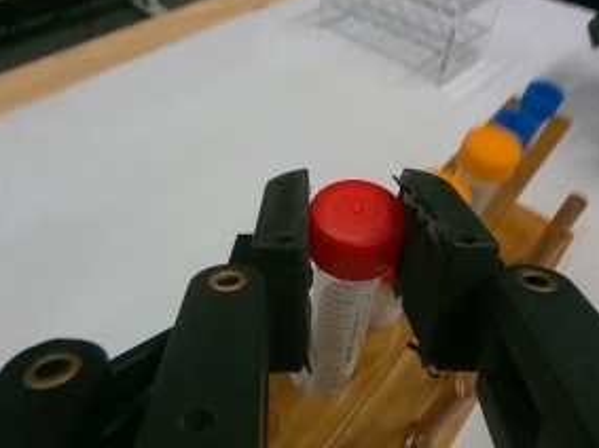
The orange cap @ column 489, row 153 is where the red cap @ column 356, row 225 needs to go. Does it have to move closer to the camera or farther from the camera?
Farther

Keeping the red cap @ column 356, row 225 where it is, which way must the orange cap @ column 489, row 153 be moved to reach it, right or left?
Left

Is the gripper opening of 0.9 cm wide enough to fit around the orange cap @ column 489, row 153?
No

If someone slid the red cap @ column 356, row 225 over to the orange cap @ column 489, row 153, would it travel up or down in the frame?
Up

